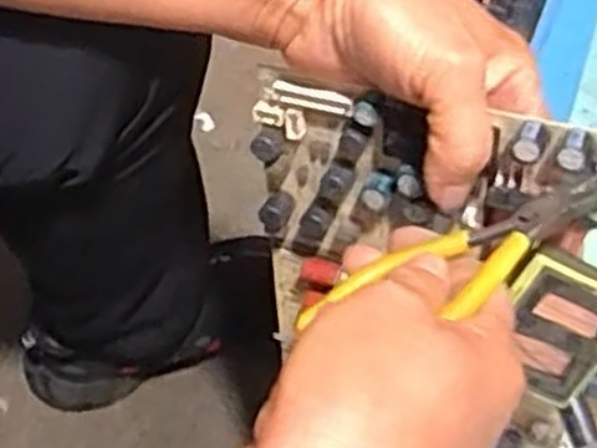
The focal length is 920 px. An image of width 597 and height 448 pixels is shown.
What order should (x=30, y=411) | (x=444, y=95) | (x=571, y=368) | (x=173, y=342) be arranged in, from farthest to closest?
(x=30, y=411) > (x=173, y=342) > (x=571, y=368) > (x=444, y=95)

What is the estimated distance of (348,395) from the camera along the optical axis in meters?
0.24

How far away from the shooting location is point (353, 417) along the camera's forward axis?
233 millimetres

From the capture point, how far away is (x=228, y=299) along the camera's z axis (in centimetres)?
70.1

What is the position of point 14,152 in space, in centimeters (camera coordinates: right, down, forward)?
(-12.4, -3.1, 41.0)

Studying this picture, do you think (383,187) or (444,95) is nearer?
(444,95)

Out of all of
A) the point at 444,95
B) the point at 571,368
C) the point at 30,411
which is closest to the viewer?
the point at 444,95

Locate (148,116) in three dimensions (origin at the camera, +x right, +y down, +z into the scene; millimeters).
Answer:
(-66, -48, 413)

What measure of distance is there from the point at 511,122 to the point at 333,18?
76 millimetres

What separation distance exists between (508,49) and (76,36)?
0.547 feet

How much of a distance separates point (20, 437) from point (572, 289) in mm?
537

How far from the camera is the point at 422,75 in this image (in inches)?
12.50

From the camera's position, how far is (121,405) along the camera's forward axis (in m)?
0.76

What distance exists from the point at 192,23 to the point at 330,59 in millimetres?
54

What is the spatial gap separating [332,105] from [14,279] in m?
0.49

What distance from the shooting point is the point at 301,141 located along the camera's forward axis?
1.278 feet

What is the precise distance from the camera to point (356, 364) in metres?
0.24

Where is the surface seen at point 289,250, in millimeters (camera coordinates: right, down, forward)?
(-4, 13, 431)

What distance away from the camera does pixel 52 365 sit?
0.71 meters

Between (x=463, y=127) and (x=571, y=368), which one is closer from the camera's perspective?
(x=463, y=127)

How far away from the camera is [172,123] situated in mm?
429

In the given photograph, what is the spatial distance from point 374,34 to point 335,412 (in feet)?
0.48
